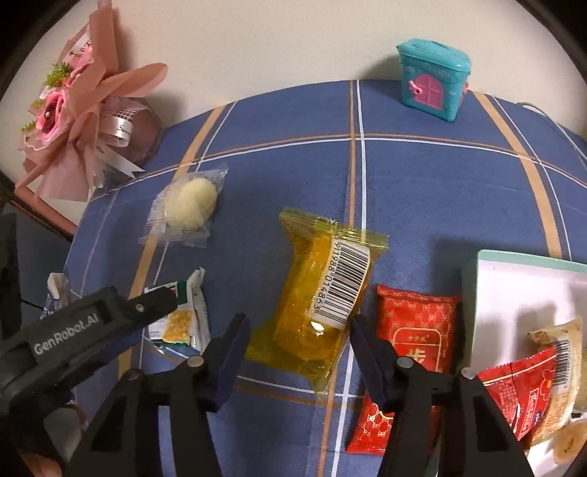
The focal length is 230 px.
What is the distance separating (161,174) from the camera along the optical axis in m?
0.282

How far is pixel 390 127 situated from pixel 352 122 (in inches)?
1.68

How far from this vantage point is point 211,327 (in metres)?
0.169

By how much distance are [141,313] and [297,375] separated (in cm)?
10.7

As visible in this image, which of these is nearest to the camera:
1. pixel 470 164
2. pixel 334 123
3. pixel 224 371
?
pixel 224 371

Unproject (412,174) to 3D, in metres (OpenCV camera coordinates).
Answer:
(0.100, -0.073, 0.169)

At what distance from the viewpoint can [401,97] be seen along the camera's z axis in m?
0.214

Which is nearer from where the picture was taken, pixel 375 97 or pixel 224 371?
pixel 224 371

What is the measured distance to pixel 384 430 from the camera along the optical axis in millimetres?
103

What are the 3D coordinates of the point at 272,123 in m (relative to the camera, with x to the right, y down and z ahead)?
(-0.031, -0.168, 0.246)

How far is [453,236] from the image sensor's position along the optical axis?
142 mm

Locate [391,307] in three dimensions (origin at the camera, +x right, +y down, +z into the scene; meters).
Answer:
(0.059, 0.030, 0.130)

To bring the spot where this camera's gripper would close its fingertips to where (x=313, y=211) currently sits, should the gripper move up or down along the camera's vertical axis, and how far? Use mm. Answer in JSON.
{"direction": "up", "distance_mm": 74}

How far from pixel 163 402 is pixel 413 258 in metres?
0.166

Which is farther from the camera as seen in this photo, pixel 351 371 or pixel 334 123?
pixel 334 123

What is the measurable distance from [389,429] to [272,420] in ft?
0.265

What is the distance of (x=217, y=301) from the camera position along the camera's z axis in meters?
0.176

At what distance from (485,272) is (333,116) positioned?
0.223 metres

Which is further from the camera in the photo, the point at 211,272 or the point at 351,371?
the point at 211,272

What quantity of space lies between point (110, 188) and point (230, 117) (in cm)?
31.8

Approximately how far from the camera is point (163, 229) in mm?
188

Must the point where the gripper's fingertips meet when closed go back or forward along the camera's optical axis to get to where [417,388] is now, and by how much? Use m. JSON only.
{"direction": "back", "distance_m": 0.071}

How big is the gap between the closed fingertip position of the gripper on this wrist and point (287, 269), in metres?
0.049

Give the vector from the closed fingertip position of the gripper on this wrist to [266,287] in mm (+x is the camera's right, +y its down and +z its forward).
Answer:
(-24, -14, 39)

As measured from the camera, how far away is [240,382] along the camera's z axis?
5.80 inches

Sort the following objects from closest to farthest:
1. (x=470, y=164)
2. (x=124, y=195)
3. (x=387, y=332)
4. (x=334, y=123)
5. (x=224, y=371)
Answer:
(x=224, y=371)
(x=387, y=332)
(x=470, y=164)
(x=334, y=123)
(x=124, y=195)

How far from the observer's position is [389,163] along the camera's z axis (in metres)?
0.179
